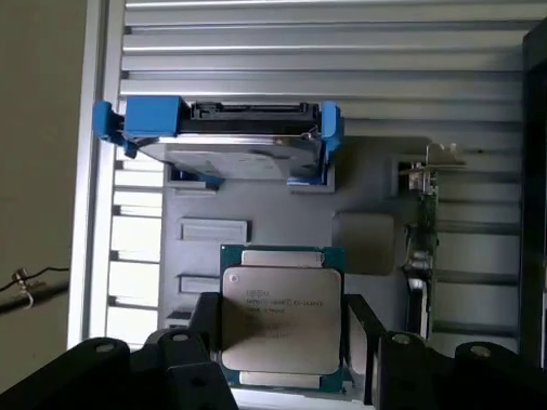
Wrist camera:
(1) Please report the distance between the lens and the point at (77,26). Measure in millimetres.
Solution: About 1238 mm from the camera.
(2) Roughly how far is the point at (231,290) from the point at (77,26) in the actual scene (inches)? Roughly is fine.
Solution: I'd say 54 in.
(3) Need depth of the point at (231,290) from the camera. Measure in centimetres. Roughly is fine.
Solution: About 14 cm from the camera.
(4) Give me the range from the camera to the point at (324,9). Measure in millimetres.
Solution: The depth is 347 mm.
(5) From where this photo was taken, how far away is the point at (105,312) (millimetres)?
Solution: I'd estimate 358 mm.
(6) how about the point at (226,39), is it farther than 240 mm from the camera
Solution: Yes.
